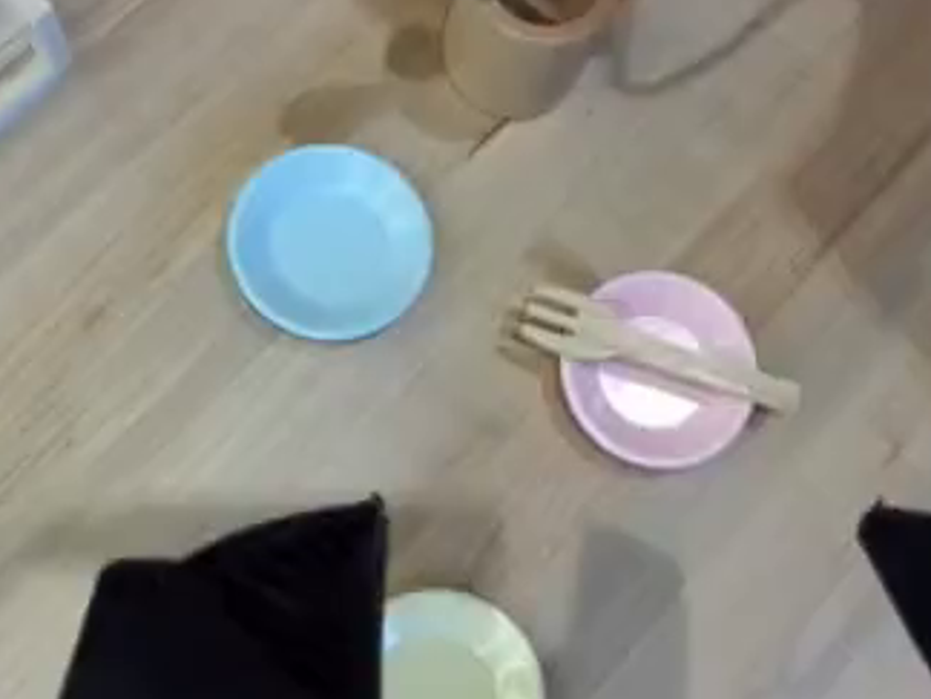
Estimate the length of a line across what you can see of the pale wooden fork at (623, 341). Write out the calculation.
Actual size ≈ 11.2 cm
Edge pixels: (523, 308), (796, 399)
Apparent size = √((796 - 523)² + (399 - 308)²) = 288 px
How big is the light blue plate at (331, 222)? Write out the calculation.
Actual size ≈ 7.9 cm
Edge pixels: (228, 244), (432, 244)
Apparent size = 432 - 228 = 204 px
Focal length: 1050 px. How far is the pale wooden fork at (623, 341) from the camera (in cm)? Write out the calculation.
Depth = focal length · actual size / apparent size = 1050 · 11.2 / 288 = 40.8 cm
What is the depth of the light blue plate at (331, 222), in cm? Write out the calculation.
Depth = focal length · actual size / apparent size = 1050 · 7.9 / 204 = 40.7 cm
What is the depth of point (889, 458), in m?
0.428
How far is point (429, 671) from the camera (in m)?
0.391
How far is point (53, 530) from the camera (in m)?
0.388
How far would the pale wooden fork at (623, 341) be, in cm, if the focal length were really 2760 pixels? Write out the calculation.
Depth = focal length · actual size / apparent size = 2760 · 11.2 / 288 = 107.3 cm
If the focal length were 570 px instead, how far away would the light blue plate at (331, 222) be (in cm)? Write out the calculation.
Depth = focal length · actual size / apparent size = 570 · 7.9 / 204 = 22.1 cm
